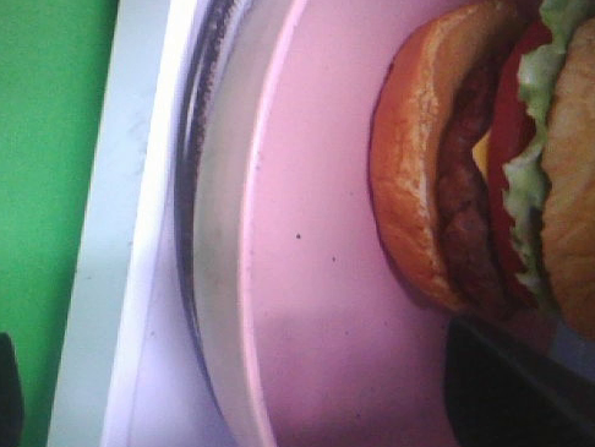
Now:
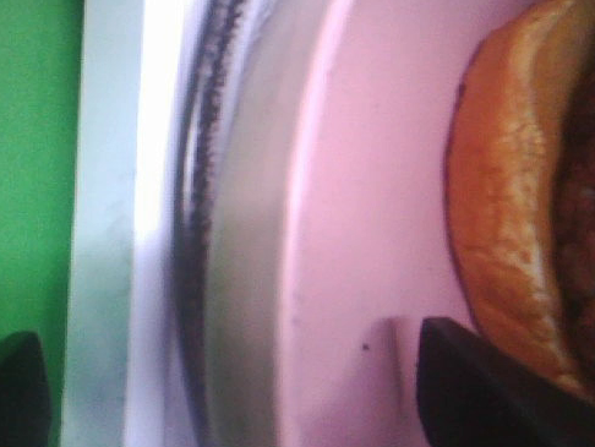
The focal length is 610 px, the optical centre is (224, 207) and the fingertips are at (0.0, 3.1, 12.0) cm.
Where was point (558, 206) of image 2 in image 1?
[441, 151]
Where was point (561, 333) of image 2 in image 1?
[436, 242]
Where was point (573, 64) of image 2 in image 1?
[467, 54]
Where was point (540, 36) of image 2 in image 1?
[447, 31]
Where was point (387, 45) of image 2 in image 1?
[337, 26]
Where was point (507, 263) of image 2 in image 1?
[403, 189]
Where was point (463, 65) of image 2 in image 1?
[394, 50]
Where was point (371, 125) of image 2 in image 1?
[319, 80]
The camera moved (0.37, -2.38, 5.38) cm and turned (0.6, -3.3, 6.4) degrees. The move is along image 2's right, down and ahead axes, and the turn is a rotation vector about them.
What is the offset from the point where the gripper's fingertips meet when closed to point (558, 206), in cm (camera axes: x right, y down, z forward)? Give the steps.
Same point in image 1: (441, 151)
Lens distortion: small
Corrected for the turn = (441, 151) rotated by (-0.6, 3.3, -6.4) degrees = (474, 130)
Shift in x = 474 - 558 = -84 px
Pixels from centre = 474 - 224 = 250 px
Depth = (focal length * move right - pixels from centre * move ahead) / shift = (610 * 0.37 - 250 * 5.38) / (-84) = (225.7 - 1345) / (-84) = -1119.3 / (-84) = 13.3 cm
Right of the camera = (x - centre x) * depth / focal length = (558 - 224) * 13.3 / 610 = 7.3 cm
Down from the camera = (y - centre y) * depth / focal length = (206 - 207) * 13.3 / 610 = 0.0 cm
From the fingertips = (right, down, depth) - fingertips = (7.3, 0.0, 13.3) - (0.0, 3.1, 12.0) = (7.3, -3.1, 1.3) cm
Between the fingers? no
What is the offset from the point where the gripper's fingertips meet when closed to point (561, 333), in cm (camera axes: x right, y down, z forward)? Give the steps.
Same point in image 1: (436, 242)
Lens distortion: small
Corrected for the turn = (436, 242) rotated by (-0.6, 3.3, -6.4) degrees = (479, 223)
Shift in y = 223 - 333 = -110 px
Pixels from centre = 223 - 207 = 16 px
Depth = (focal length * move down - pixels from centre * move ahead) / shift = (610 * (-2.38) - 16 * 5.38) / (-110) = (-1451.8 - 86.08) / (-110) = -1537.88 / (-110) = 14.0 cm
Right of the camera: about 7.6 cm
Down from the camera: about 2.8 cm
From the fingertips = (right, down, depth) - fingertips = (7.6, 2.8, 14.0) - (0.0, 3.1, 12.0) = (7.6, -0.3, 2.0) cm
Between the fingers? no
